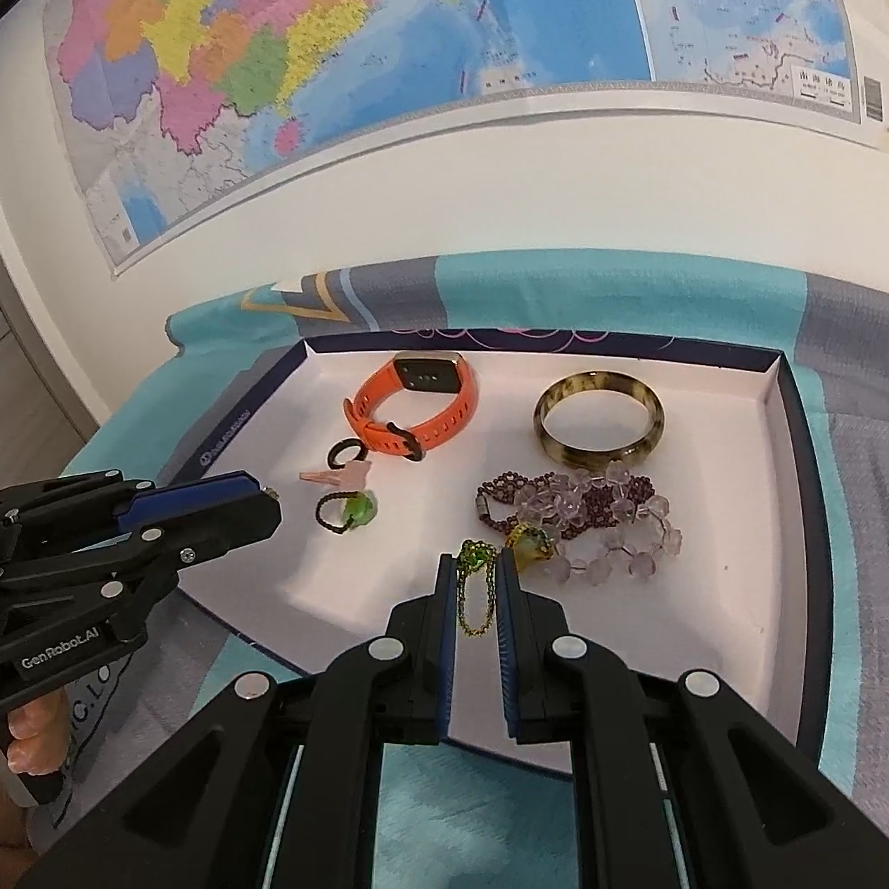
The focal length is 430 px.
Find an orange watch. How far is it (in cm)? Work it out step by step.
Position in the image: (435, 373)
Edge pixels: (366, 445), (465, 360)
Apparent span = √((465 - 366)² + (445 - 360)²) = 130 px
Actual span ≈ 6.7 cm
Distance = focal length × actual span / apparent span = 430 × 6.7 / 130 = 22.2 cm
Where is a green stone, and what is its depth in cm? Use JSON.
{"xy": [357, 506], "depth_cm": 18.6}
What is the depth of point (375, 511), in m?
0.193
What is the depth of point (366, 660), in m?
0.075
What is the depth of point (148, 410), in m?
0.360
